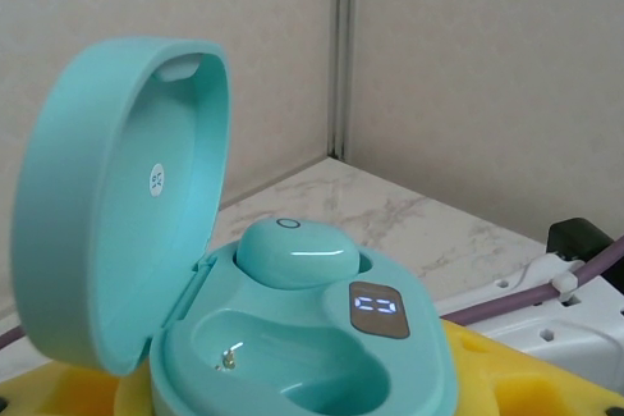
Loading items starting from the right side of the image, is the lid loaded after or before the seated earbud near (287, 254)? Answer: after
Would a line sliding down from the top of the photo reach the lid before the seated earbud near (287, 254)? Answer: yes
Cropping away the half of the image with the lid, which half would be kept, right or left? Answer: right
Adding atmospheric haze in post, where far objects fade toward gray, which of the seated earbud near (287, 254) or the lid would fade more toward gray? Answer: the seated earbud
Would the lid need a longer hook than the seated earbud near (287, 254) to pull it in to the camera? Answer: no
